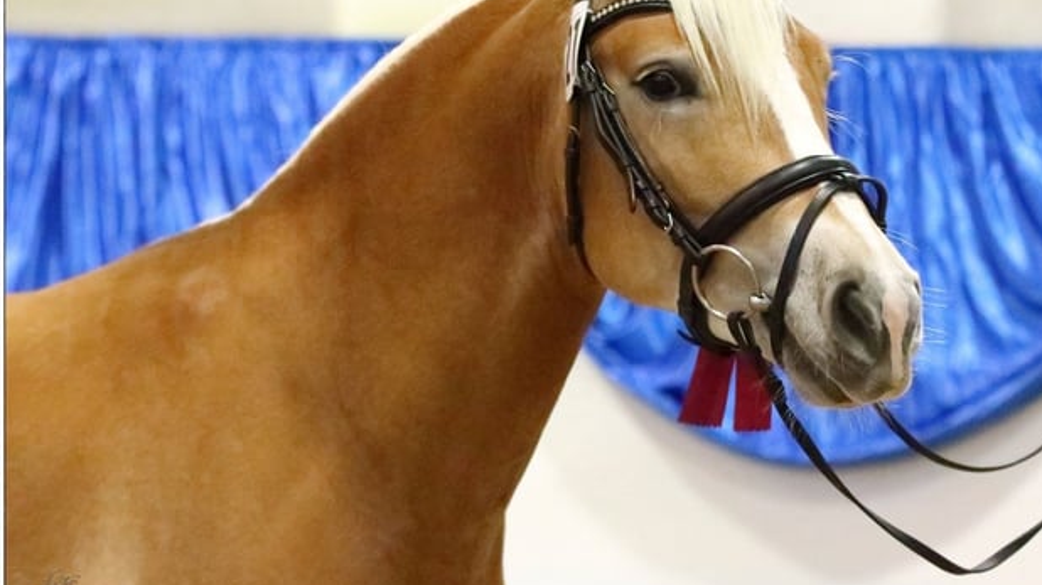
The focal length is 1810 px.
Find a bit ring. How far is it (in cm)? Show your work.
Location: (739, 257)
Edge pixels: (697, 258), (769, 307)
Size in the image = sqrt((769 - 697)**2 + (307 - 258)**2) = 87 px
Physical size ~ 8.7 cm
Distance from the camera = focal length * physical size / size in the image = 1810 * 8.7 / 87 = 181.0 cm
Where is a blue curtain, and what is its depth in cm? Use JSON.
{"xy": [936, 128], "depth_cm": 245.1}
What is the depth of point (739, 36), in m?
1.77
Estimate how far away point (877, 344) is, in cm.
175.9
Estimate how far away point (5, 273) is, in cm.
228.1
